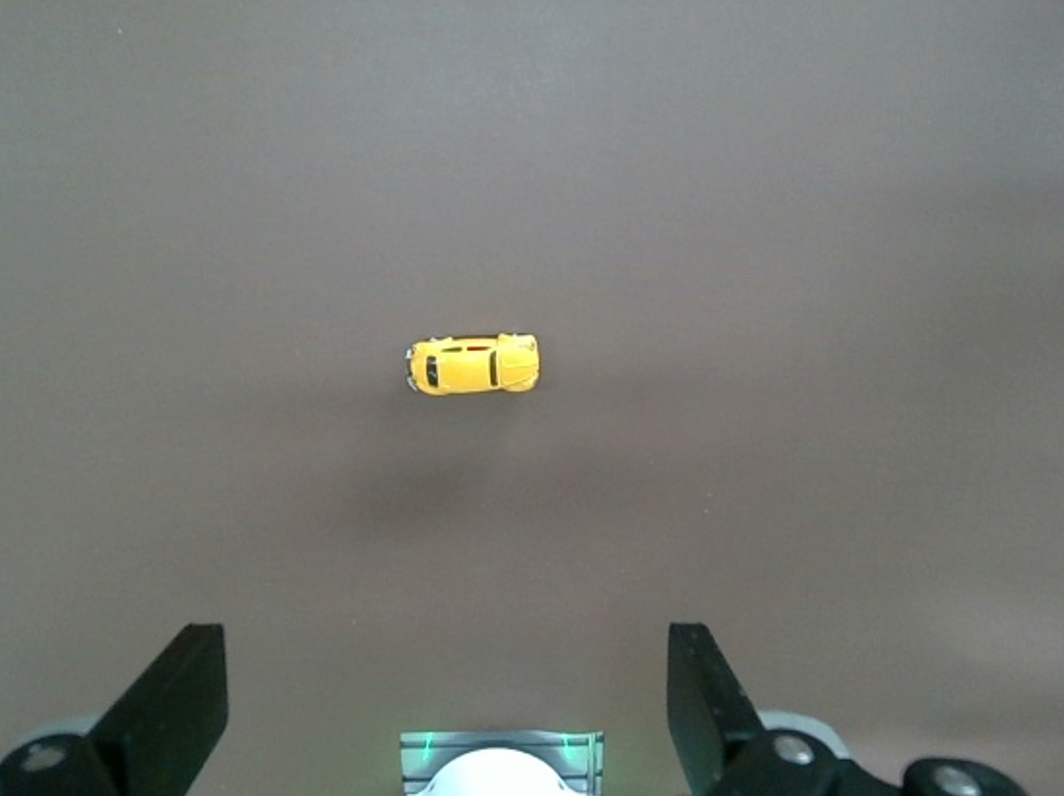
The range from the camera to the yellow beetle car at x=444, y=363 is 60.4 centimeters.
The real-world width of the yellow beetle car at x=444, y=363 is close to 4.4 centimeters.
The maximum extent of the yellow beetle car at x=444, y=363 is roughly 10.8 centimeters.
